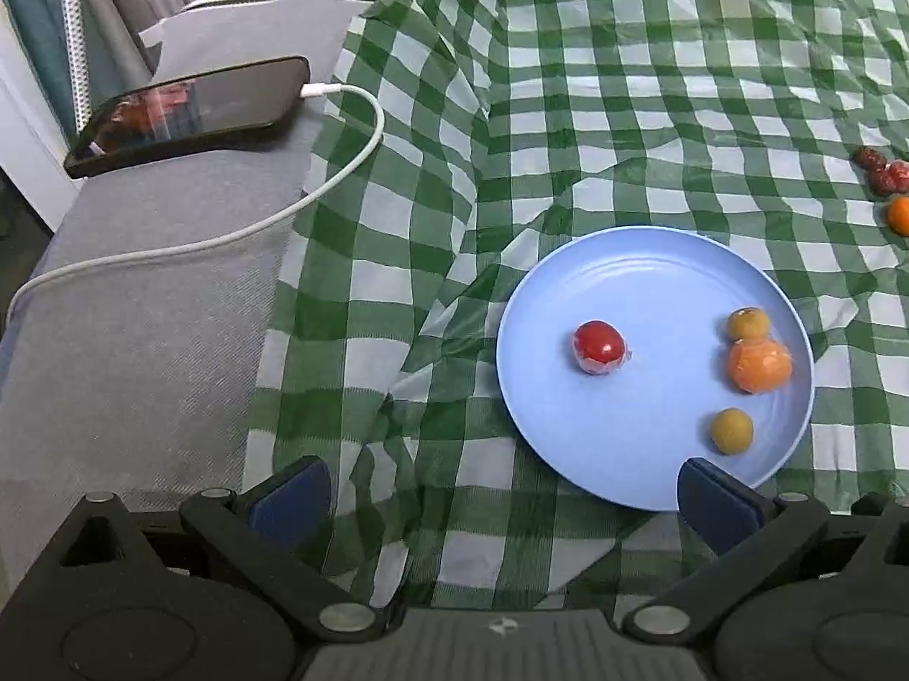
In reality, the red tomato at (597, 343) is 2.9 cm wide.
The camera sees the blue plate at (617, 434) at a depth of 30.5 cm.
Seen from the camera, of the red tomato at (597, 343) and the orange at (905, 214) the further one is the orange.
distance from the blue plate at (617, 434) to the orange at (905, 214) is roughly 32.9 cm
